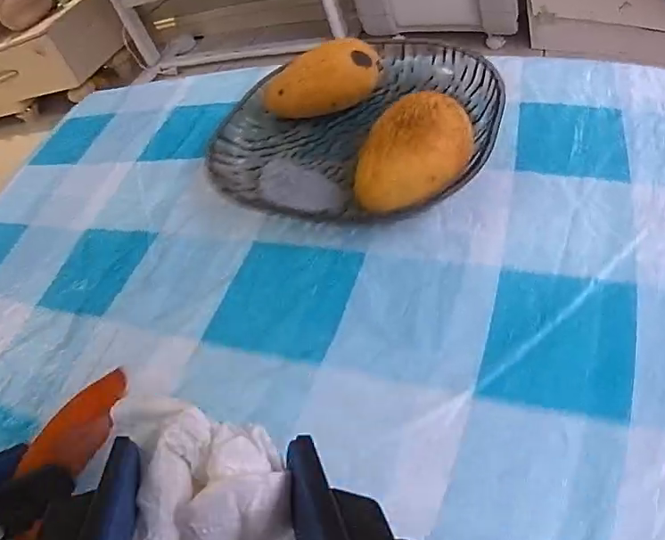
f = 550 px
How far off is the crumpled white tissue located at (214, 505) from whoever took this picture (millimeters)? Roughly is fine.
Answer:
Around 89 mm
what depth is the point at (149, 225) at
[millimeters] Roughly is fine.
Answer:
Around 275 mm
what depth is the point at (509, 88) at
[millimeters] Roughly is fine.
Answer:
Around 278 mm
quick check: the point at (306, 158) or the point at (421, 334) closer to cam?
Answer:
The point at (421, 334)
How far away from the viewer does the point at (571, 381) sit (millimeters)? Roughly is fine.
Answer:
Around 167 mm
